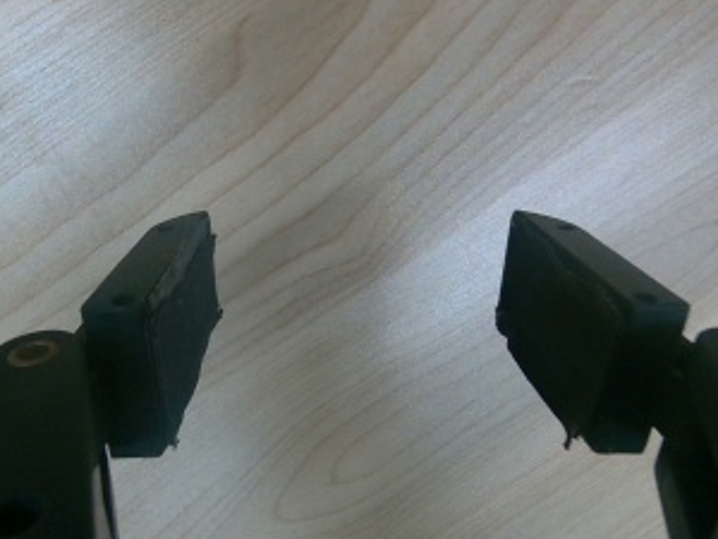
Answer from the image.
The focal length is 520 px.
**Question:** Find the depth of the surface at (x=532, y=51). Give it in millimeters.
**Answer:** I'd estimate 157 millimeters.

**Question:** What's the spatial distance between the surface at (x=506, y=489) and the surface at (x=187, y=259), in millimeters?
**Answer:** Close to 133 millimeters.

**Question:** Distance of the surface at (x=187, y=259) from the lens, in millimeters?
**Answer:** Maybe 93 millimeters.

